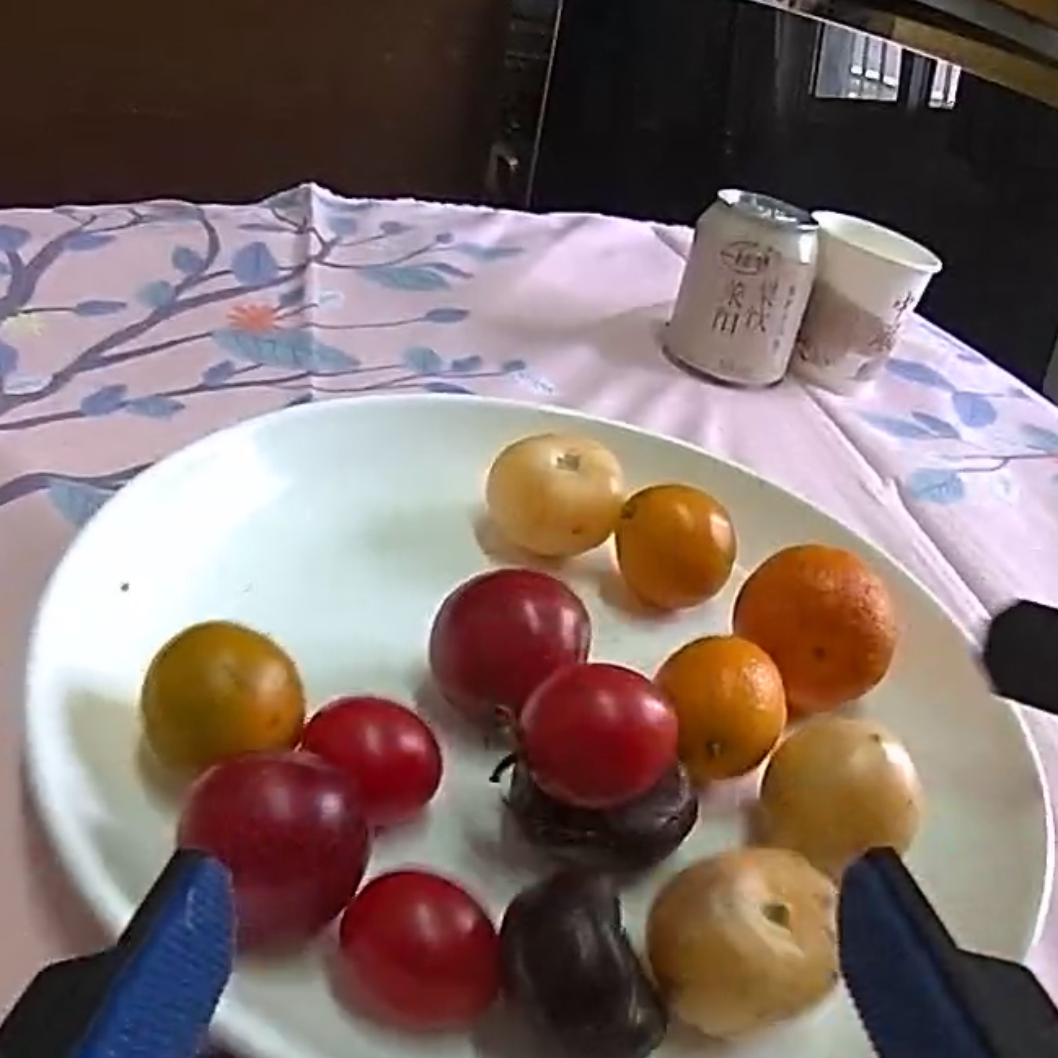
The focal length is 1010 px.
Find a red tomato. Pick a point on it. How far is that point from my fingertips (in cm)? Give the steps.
Where the fingertips would meet: pixel (531, 872), depth ~ 13.1 cm
Red tomato: pixel (416, 938), depth ~ 17.3 cm
Ahead = object depth - fingertip depth = 17.3 - 13.1 = 4.2 cm
Right of the fingertips ~ -2.1 cm
Down from the fingertips ~ 2.4 cm
Total distance = sqrt(ahead**2 + right**2 + down**2) = sqrt(4.2**2 + (-2.1)**2 + 2.4**2) = 5.3 cm
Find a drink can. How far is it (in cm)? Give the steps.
Position in the image: (732, 328)
Edges: (683, 271), (804, 306)
Size in pixels = sqrt((804 - 683)**2 + (306 - 271)**2) = 126 px
Real size ~ 6.3 cm
Depth = focal length * real size / size in pixels = 1010 * 6.3 / 126 = 50.5 cm
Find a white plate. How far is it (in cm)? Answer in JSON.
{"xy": [325, 527], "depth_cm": 30.0}
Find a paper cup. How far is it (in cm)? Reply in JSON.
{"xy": [869, 284], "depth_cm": 47.6}
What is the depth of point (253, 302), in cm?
45.4
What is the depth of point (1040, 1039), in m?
0.076
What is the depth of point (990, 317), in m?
1.442
